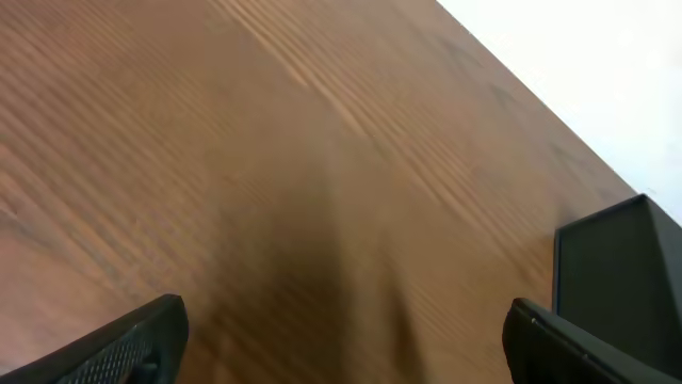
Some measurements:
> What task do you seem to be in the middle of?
Unclear; perhaps moving near the dark box
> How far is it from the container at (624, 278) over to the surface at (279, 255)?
Approximately 251 mm.
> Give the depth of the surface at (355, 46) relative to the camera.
Approximately 328 mm.
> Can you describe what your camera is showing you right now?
I see a brown wood-grain surface filling most of the view, with a plain white area beyond its edge at the upper right. A dark, boxy object sits at the right side, partly cut off by the frame. My two black gripper fingers show at the bottom, with nothing visible between them.
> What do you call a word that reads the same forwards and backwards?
A word that reads the same in both directions is called a palindrome.
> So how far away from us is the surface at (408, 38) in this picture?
Approximately 393 mm.
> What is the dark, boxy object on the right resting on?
A brown wood-grain surface
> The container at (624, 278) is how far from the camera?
Approximately 251 mm.
